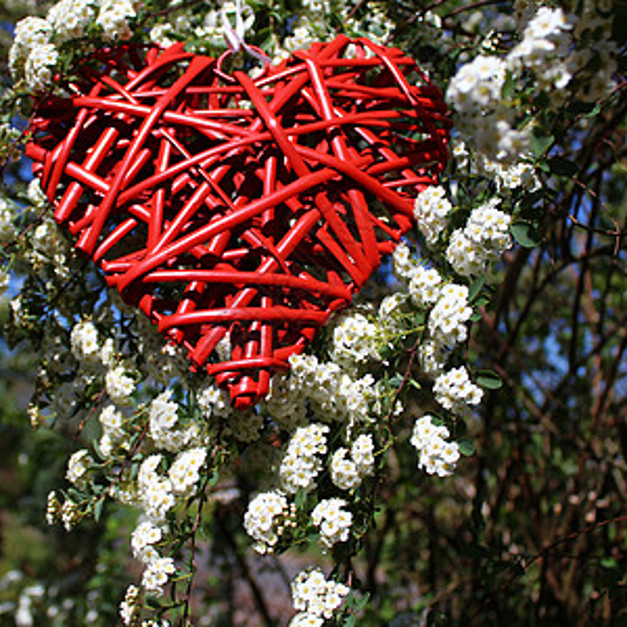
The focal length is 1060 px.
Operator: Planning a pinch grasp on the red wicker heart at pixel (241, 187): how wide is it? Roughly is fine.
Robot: 23 centimetres
